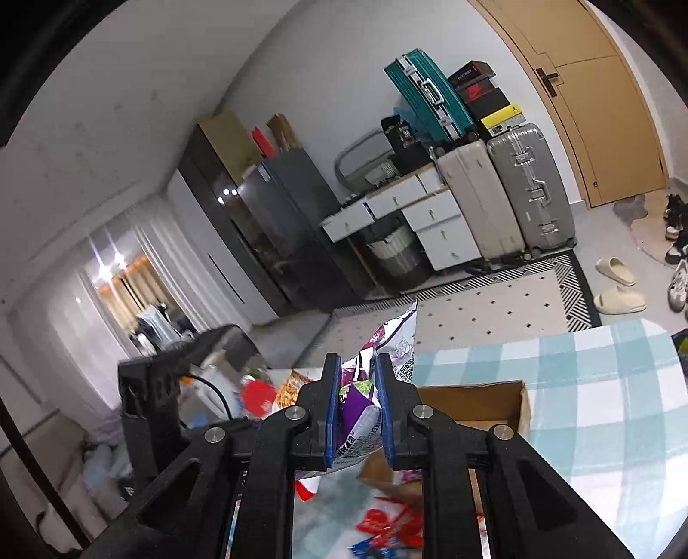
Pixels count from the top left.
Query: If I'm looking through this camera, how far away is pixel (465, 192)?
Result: approximately 1.34m
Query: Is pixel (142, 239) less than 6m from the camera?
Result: yes
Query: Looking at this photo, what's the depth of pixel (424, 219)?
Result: approximately 1.57m
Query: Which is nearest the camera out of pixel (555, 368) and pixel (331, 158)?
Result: pixel (555, 368)
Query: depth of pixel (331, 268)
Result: approximately 2.14m
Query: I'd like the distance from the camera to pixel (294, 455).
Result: approximately 0.06m
